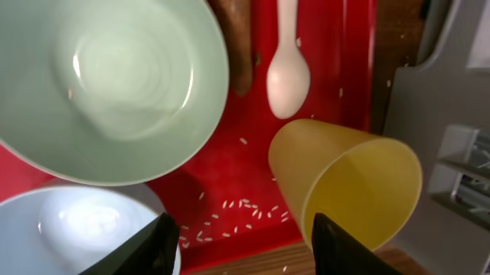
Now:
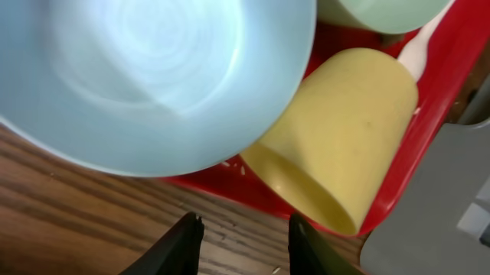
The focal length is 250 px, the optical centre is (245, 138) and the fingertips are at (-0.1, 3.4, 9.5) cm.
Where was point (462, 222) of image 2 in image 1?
[433, 184]
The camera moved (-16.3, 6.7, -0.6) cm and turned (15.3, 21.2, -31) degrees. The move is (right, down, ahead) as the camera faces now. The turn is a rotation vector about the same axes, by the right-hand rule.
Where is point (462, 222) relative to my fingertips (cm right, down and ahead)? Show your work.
Same point in image 1: (433, 184)
Lens distortion: small
Without the rotation = (433, 184) rotated by (-15.3, -21.2, 31) degrees = (270, 309)
Shift in x = 270 - 462 = -192 px
Pixels from centre = 270 - 245 = 25 px
Depth = (focal length * move right - pixels from centre * move ahead) / shift = (250 * (-16.3) - 25 * (-0.6)) / (-192) = (-4075 - (-15)) / (-192) = -4060 / (-192) = 21.1 cm
Right of the camera ≈ 18.6 cm
Down from the camera ≈ 7.3 cm
Offset = (right, down, depth) - fingertips = (18.6, 7.3, 21.1) - (-0.1, 3.4, 9.5) = (18.7, 3.9, 11.6) cm
Would closing now pinch that exact spot? no
